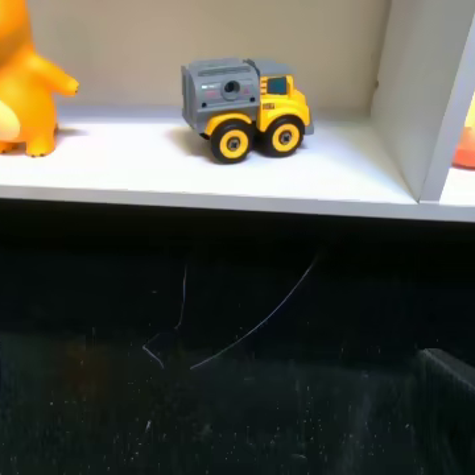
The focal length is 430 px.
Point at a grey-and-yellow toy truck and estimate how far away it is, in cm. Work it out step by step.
Pixel: (242, 96)
Endpoints: (243, 61), (250, 146)
Size in the image = sqrt((250 - 243)^2 + (146 - 61)^2) = 85 px
True size: about 6.3 cm
Distance from the camera = focal length * true size / size in the image = 430 * 6.3 / 85 = 31.9 cm
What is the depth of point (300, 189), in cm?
29.6
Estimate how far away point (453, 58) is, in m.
0.239
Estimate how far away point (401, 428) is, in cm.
24.2
